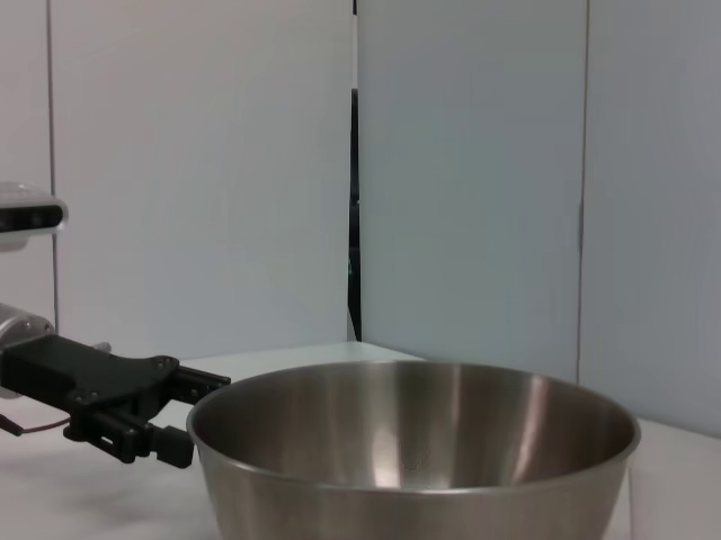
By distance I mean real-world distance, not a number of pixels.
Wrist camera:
distance between the point at 575,370 and the point at 425,135 = 363 mm
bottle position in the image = Not in frame
farther from viewpoint the point at 662,138 vs the point at 348,321 = The point at 348,321
bowl pixel = 411,456
